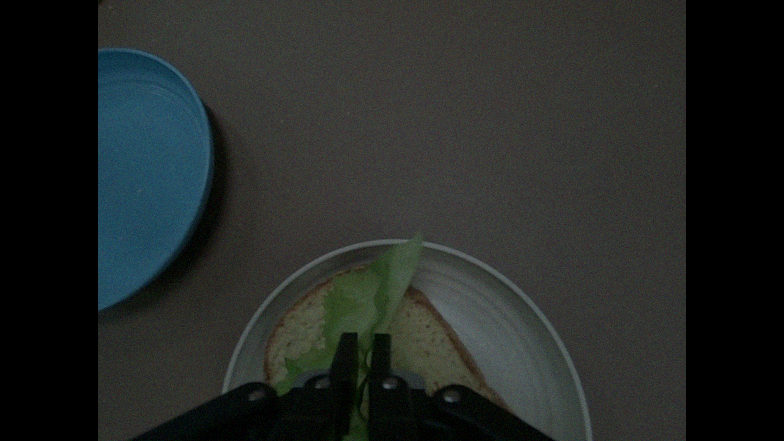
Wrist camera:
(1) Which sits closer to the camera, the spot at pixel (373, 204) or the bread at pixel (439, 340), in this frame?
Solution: The bread at pixel (439, 340)
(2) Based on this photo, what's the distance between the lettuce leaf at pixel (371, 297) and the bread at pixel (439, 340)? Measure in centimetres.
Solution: 5.6 cm
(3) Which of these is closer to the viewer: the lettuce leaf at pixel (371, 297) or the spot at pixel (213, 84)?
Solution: The lettuce leaf at pixel (371, 297)
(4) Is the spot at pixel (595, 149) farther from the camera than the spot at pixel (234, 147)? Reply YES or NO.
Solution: NO
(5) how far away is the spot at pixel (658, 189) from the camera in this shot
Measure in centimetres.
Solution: 23.1 cm
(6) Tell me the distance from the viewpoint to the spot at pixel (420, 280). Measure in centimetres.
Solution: 23.7 cm
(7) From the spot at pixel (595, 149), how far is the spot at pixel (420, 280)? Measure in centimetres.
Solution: 14.3 cm
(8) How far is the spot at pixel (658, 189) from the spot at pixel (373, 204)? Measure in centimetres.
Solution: 18.2 cm
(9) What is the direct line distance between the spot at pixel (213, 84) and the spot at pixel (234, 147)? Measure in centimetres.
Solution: 6.3 cm
